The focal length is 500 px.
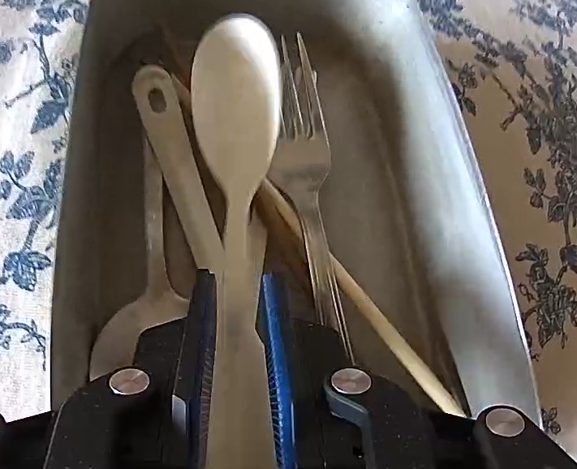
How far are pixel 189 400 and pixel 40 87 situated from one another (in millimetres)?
163

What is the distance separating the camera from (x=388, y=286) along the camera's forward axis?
183mm

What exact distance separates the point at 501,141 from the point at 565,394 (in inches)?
4.84

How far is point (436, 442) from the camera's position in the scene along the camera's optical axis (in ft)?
0.24

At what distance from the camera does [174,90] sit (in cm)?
17.1

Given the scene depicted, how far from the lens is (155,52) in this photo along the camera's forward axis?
19.2cm

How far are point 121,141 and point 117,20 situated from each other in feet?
0.15

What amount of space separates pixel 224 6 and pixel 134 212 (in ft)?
0.30

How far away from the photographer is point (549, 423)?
0.17 meters

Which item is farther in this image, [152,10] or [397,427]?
[152,10]

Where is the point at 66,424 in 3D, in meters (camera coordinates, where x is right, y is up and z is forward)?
(-0.034, -0.031, 0.069)

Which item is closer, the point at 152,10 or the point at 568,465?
the point at 568,465

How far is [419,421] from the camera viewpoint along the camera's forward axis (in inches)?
2.96

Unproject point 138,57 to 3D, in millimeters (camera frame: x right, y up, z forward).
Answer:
(-61, 71, 187)

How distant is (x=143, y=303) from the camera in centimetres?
16.0

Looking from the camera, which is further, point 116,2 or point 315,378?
point 116,2

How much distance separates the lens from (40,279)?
0.515ft
